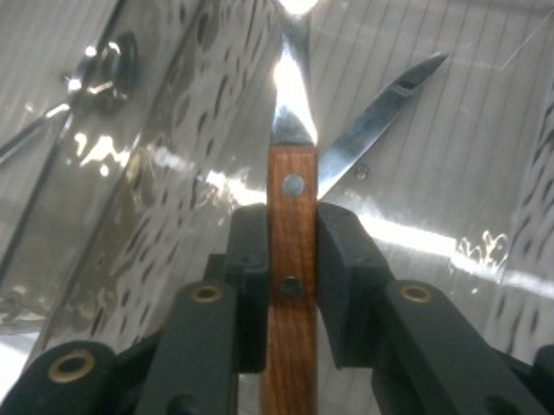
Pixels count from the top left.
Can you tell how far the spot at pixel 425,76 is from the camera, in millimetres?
203 millimetres
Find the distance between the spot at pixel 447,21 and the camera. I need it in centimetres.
21 centimetres
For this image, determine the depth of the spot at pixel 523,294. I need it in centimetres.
15 centimetres
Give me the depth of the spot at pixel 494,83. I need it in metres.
0.20 metres
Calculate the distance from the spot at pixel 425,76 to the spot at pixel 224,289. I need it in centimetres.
18 centimetres
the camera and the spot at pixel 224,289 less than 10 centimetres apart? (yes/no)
yes
